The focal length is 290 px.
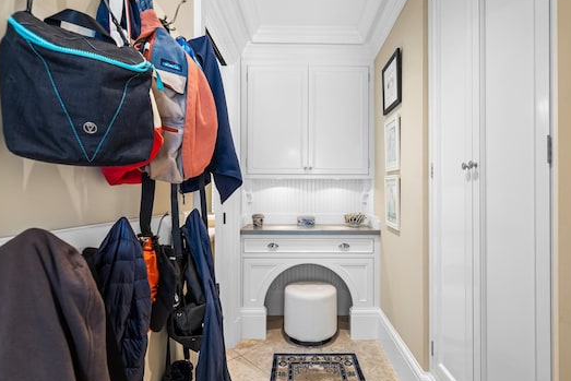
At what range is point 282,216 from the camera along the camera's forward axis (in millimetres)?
3108

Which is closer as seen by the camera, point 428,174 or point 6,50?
point 6,50

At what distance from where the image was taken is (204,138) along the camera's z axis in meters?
0.87

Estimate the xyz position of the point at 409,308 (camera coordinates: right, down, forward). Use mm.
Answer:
(812, 767, 1833)

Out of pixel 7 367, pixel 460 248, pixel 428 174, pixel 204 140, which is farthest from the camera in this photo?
pixel 428 174

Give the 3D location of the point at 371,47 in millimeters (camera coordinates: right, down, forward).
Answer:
(807, -1315, 2712)

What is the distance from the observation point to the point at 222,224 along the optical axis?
2450 mm

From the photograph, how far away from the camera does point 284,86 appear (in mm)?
2823

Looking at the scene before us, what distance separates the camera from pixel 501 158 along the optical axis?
1033 millimetres

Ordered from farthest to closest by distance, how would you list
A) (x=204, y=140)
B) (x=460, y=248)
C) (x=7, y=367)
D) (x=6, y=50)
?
(x=460, y=248)
(x=204, y=140)
(x=6, y=50)
(x=7, y=367)

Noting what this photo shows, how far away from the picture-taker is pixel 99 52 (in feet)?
1.88

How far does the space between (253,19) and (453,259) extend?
2372mm

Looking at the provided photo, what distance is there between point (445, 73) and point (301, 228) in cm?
169

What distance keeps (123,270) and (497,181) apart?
124 cm

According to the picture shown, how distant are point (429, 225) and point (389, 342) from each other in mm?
1115

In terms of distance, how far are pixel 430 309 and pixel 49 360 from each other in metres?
1.67

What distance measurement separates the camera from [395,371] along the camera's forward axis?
1.99m

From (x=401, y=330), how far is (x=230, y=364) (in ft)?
4.19

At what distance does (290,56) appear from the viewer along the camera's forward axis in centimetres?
281

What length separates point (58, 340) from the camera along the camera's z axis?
47 cm

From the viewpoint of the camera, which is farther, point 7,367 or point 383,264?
point 383,264

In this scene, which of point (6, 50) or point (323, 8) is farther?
point (323, 8)

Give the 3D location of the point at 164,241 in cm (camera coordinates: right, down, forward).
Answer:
(-41, 18, 103)
